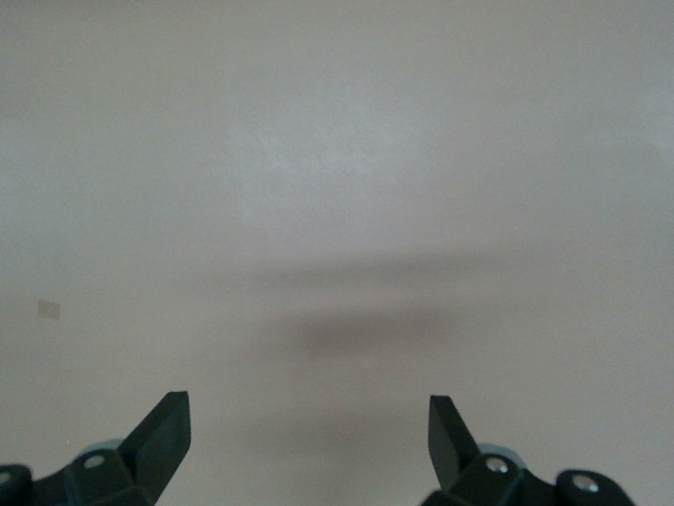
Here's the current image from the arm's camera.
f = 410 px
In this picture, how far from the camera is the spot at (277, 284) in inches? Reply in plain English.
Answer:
The distance between the lens and the spot at (277, 284) is 21.5 inches.
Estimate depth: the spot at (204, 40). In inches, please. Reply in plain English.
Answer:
Looking through the camera, the spot at (204, 40) is about 20.3 inches away.
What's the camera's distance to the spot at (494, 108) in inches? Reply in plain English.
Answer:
Relative to the camera, the spot at (494, 108) sits at a depth of 20.6 inches.
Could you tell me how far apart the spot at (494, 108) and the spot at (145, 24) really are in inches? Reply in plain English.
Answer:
As the crow flies, the spot at (494, 108) to the spot at (145, 24) is 18.0 inches.
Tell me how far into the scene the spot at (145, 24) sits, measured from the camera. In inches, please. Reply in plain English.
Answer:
The spot at (145, 24) has a depth from the camera of 20.2 inches.
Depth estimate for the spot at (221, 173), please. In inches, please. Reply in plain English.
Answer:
The range from the camera to the spot at (221, 173) is 20.9 inches.
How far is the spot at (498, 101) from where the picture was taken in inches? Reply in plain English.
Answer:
The spot at (498, 101) sits 20.5 inches from the camera.
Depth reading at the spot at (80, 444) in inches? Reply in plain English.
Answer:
The camera is separated from the spot at (80, 444) by 22.5 inches.
